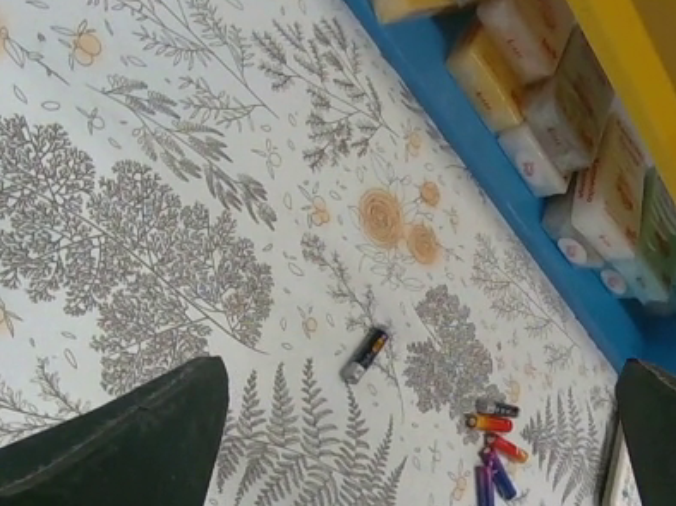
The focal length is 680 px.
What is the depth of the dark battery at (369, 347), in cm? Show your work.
Physical span ~ 4.0 cm
Endpoints: (345, 381), (383, 330)
Apparent span = sqrt((383 - 345)**2 + (381 - 330)**2) = 64 px
Distance = focal length * physical span / apparent span = 680 * 4.0 / 64 = 42.5 cm
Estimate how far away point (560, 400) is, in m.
0.570
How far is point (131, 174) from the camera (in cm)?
31.1
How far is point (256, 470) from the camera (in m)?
0.340
